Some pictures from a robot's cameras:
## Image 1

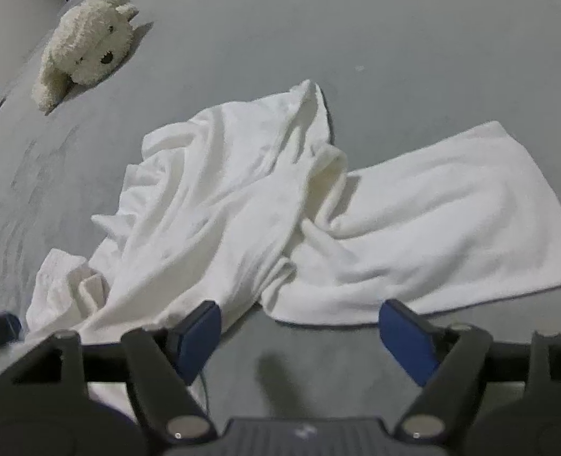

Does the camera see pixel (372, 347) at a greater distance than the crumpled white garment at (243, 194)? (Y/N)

N.

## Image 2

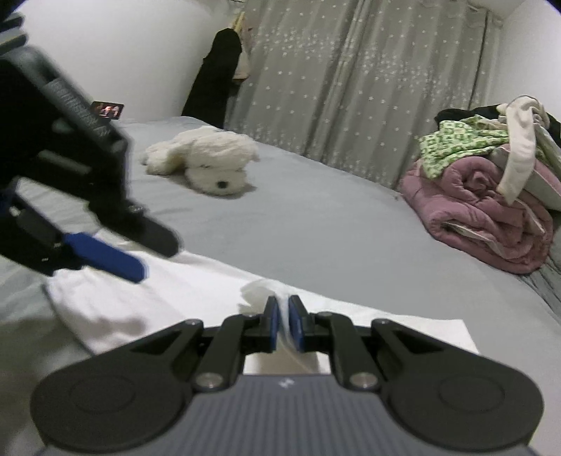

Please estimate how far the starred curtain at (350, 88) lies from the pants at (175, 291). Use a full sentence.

distance from the starred curtain at (350, 88) to the pants at (175, 291) is roughly 240.1 cm

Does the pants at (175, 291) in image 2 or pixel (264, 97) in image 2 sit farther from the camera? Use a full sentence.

Of the pants at (175, 291) in image 2 and pixel (264, 97) in image 2, the one farther from the camera is pixel (264, 97) in image 2.

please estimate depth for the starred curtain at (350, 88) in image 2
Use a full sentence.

The camera's distance to the starred curtain at (350, 88) in image 2 comes out to 200.8 cm.

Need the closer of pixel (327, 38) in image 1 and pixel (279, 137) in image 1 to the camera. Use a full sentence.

Of the two, pixel (327, 38) in image 1 and pixel (279, 137) in image 1, the one nearest the camera is pixel (279, 137) in image 1.

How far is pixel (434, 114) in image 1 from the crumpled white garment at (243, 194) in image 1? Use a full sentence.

Taking depth into account, pixel (434, 114) in image 1 and the crumpled white garment at (243, 194) in image 1 are 12.6 cm apart.

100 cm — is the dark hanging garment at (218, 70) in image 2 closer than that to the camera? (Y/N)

N.

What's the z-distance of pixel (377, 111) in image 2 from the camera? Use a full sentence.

The camera is separated from pixel (377, 111) in image 2 by 204.0 cm.

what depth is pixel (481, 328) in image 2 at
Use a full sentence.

The z-distance from the camera to pixel (481, 328) in image 2 is 29.6 cm.

